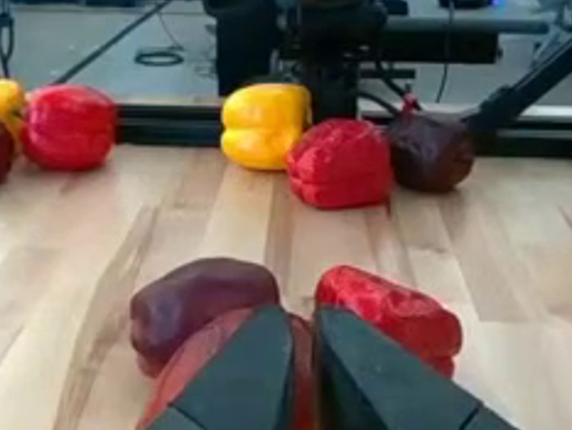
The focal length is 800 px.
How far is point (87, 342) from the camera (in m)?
0.446
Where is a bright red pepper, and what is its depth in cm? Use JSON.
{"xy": [396, 305], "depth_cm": 37.0}
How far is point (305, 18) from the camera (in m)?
0.687
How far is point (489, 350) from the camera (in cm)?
43.7
